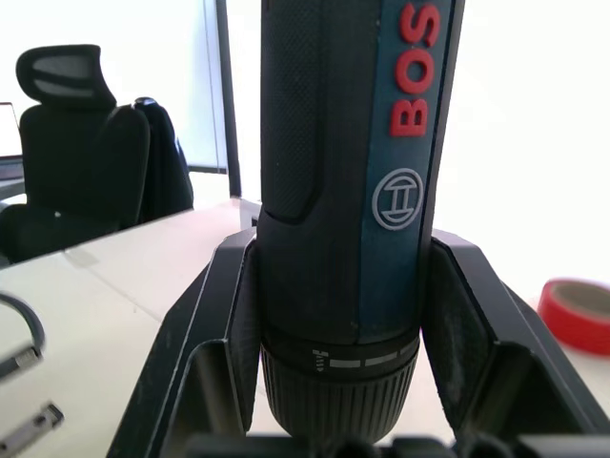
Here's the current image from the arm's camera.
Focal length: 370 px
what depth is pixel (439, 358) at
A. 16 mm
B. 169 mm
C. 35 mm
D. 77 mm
D. 77 mm
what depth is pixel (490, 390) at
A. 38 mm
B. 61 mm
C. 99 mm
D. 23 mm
B. 61 mm
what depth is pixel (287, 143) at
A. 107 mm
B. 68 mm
B. 68 mm
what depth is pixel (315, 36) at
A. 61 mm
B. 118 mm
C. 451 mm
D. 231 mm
A. 61 mm
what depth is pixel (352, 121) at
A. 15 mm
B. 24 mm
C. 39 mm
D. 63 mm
D. 63 mm
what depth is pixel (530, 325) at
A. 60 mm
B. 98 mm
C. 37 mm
A. 60 mm
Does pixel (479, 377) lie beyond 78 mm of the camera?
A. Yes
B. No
B. No
